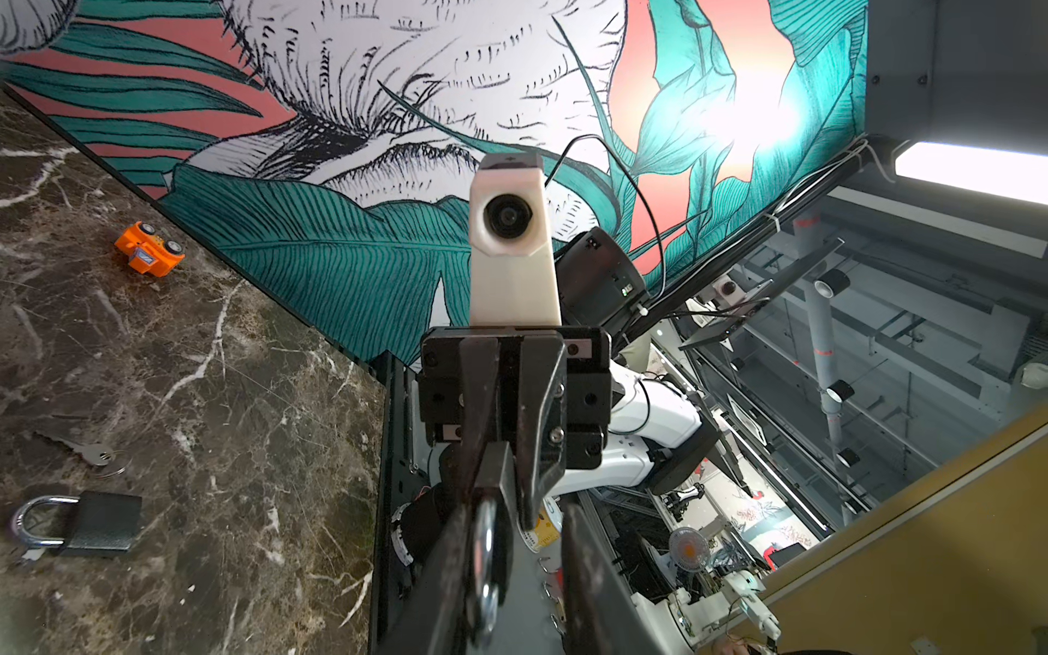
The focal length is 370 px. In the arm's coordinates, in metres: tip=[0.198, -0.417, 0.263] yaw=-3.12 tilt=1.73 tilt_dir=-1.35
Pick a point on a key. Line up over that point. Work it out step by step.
Key: pixel (94, 450)
Spot straight below the gripper: (509, 528)
Offset right in the image ~ -0.125 m
Offset up in the image ~ 0.136 m
Image right, in the arm's axes = (cos(yaw), sin(yaw)) = (cos(-3.12), sin(-3.12)) = (-1.000, -0.022)
Image up, in the arm's axes = (-sin(yaw), cos(yaw)) = (0.022, -1.000)
Move = offset right * image right + offset up * image up = -0.125 * (-1.000, -0.022) + 0.136 * (0.022, -1.000) = (0.128, -0.133) m
New position = tip + move = (0.198, -0.417) + (0.128, -0.133) = (0.326, -0.550) m
Length of the move = sqrt(0.128**2 + (-0.133)**2) = 0.185 m
Lined up already (within 0.02 m)? 0.185 >= 0.02, so no
